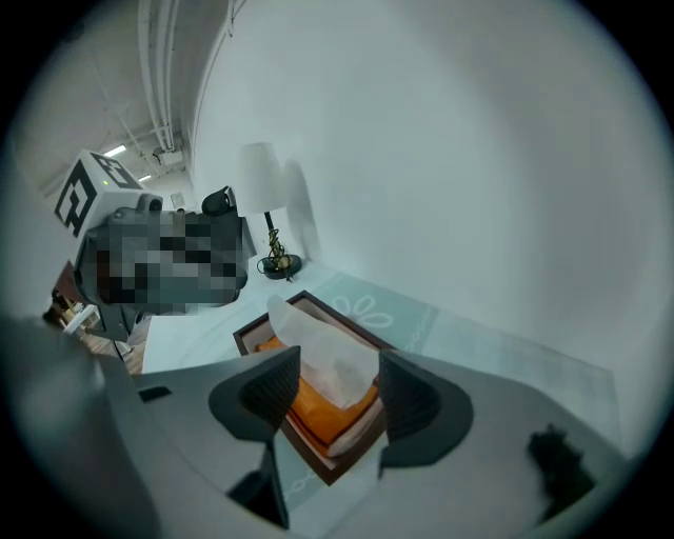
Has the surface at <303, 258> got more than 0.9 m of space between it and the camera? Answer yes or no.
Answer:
no
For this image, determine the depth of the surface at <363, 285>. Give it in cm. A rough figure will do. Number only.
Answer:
40
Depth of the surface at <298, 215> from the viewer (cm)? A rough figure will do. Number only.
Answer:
50
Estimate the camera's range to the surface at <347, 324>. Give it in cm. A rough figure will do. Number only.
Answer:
20
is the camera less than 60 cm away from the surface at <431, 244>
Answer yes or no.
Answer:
yes
